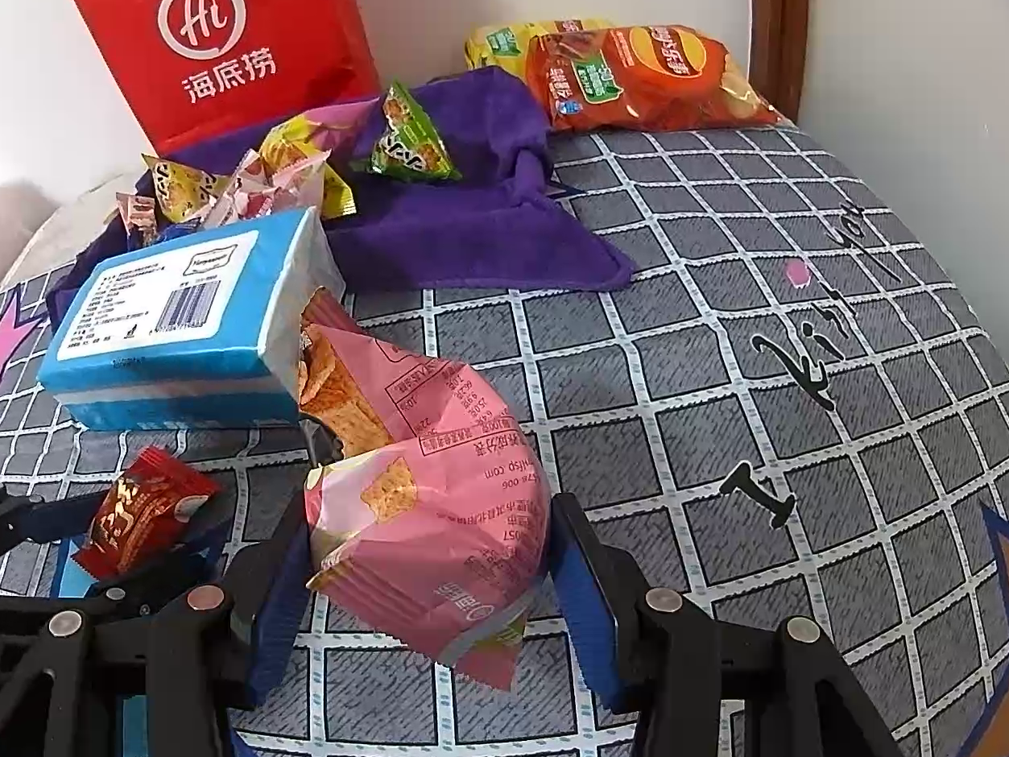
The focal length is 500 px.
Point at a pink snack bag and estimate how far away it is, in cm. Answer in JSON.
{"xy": [427, 527], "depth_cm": 8.9}
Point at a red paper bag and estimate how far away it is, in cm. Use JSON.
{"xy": [221, 11], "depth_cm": 30.3}
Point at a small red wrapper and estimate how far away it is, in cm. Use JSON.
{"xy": [145, 513], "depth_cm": 17.8}
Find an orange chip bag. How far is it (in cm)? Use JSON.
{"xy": [647, 77], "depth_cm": 29.4}
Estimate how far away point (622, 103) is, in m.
0.299
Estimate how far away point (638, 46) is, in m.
0.297
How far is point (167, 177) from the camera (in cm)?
31.0
